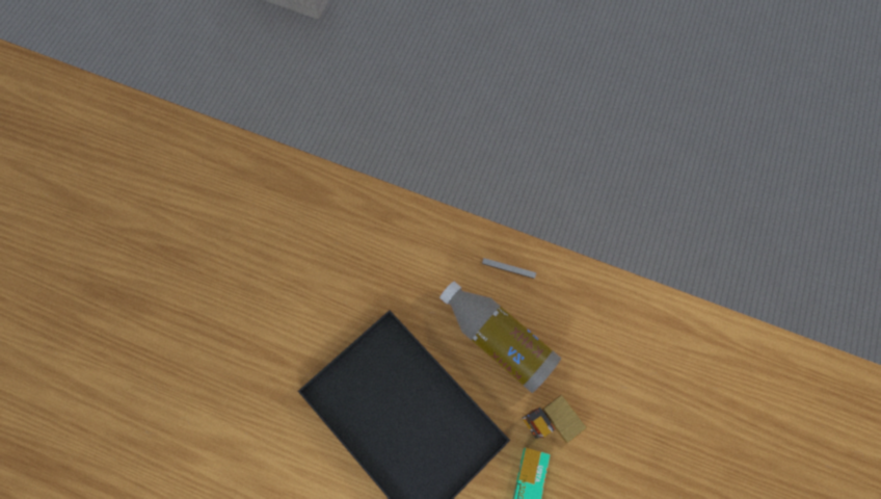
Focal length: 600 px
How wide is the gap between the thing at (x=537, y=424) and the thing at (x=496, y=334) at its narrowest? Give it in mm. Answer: approximately 20 mm
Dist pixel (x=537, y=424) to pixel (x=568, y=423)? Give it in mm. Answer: approximately 66 mm
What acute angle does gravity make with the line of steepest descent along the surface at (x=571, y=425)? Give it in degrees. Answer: approximately 90 deg
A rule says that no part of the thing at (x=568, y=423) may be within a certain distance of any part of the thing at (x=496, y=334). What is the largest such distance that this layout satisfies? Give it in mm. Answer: approximately 25 mm
